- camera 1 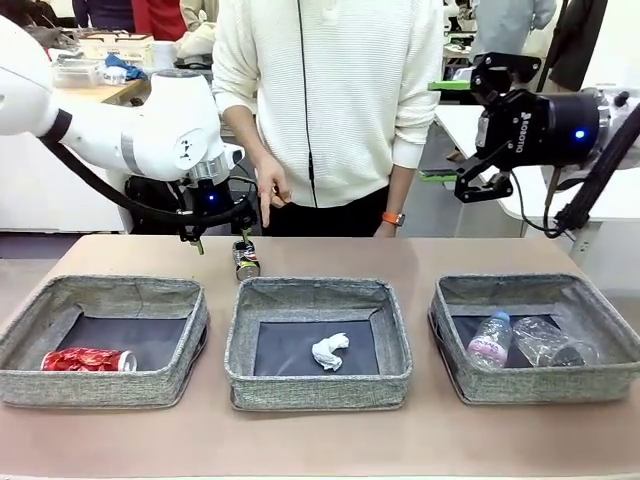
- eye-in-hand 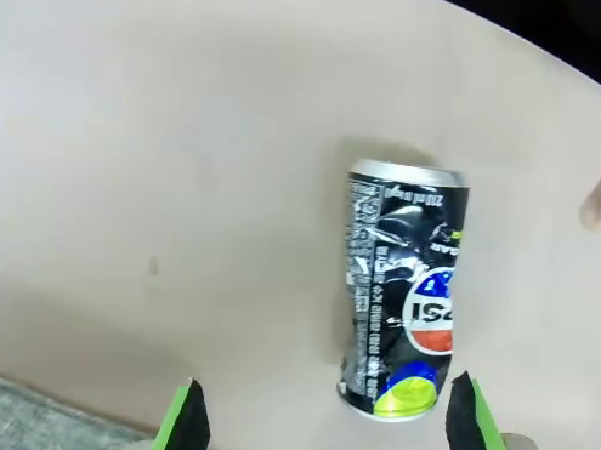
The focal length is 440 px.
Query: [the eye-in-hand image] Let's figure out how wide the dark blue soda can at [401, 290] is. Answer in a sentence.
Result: The real-world width of the dark blue soda can at [401, 290] is close to 4.4 cm.
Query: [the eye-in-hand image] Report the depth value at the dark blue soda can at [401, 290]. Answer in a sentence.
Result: The dark blue soda can at [401, 290] has a depth from the camera of 17.1 cm.
